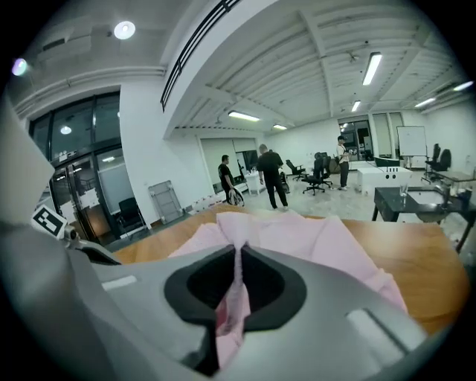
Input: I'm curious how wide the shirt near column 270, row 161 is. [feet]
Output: approx. 1.8 feet
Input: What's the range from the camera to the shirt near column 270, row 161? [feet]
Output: approx. 7.7 feet
